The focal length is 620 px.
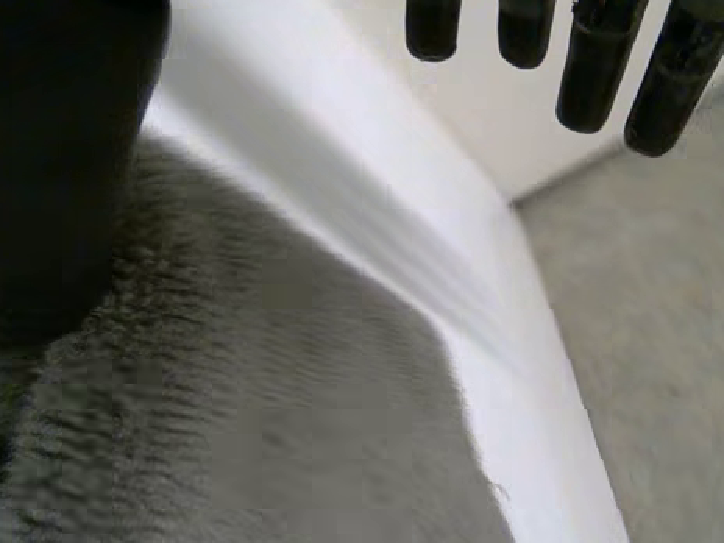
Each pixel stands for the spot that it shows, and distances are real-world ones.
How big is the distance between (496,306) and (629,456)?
0.228m

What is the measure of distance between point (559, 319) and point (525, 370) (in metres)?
0.215

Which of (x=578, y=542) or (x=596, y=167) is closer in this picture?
(x=578, y=542)

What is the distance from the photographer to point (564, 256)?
0.820 m

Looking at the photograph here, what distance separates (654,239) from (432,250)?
0.370 m

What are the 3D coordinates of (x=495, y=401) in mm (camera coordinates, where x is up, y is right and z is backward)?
(-104, 107, -485)

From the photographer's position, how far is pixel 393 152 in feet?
1.889

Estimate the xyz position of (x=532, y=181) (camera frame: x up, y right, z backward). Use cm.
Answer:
(12.9, 24.7, -87.5)

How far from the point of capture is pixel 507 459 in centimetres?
45.2

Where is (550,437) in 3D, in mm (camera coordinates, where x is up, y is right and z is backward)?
(-154, 174, -556)

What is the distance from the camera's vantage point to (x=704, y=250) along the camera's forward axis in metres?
0.695

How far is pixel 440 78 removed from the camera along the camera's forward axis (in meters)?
0.732

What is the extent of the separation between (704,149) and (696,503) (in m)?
0.441

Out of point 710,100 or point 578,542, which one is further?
point 710,100

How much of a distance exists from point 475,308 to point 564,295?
0.285 m

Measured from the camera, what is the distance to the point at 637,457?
0.636 metres

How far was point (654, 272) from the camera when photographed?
724 millimetres

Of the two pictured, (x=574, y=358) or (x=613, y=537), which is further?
(x=574, y=358)

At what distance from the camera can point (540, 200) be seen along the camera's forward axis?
0.894 meters

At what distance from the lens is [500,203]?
2.773 feet

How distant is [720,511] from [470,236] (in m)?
0.365
